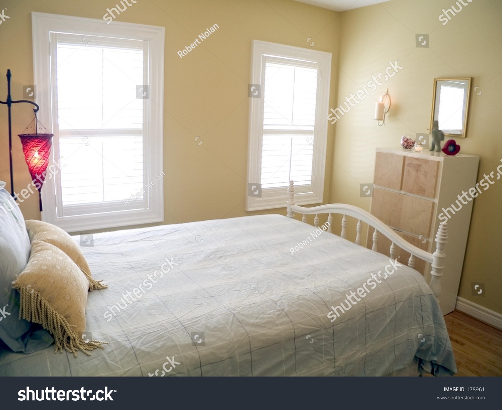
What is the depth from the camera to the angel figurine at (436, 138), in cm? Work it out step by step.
Opposite edges: (437, 120), (435, 151)
Physical size across the line of sight ≈ 24.5 cm
Size in pixels = √((437 - 435)² + (151 - 120)²) = 31 px
Focal length ≈ 420 px
Depth = focal length · physical size / size in pixels = 420 · 24.5 / 31 = 331.9 cm
